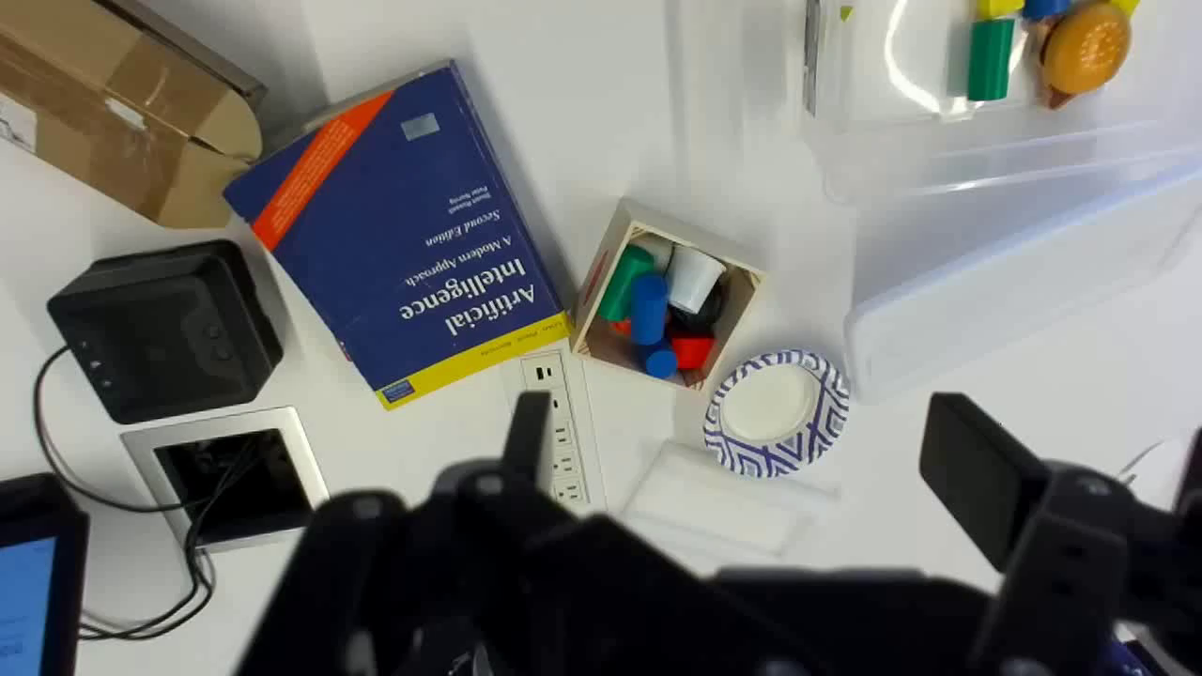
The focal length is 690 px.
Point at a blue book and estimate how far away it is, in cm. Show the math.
Position in the image: (399, 239)
Edges: (334, 116), (451, 382)
Size in the image = sqrt((451 - 334)**2 + (382 - 116)**2) = 291 px
Physical size ~ 24.0 cm
Depth = focal length * physical size / size in the image = 690 * 24.0 / 291 = 56.9 cm
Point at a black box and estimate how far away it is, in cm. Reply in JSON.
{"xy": [167, 329], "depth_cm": 52.7}
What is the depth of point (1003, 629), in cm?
7.6
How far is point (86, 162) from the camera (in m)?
0.455
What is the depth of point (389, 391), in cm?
60.7
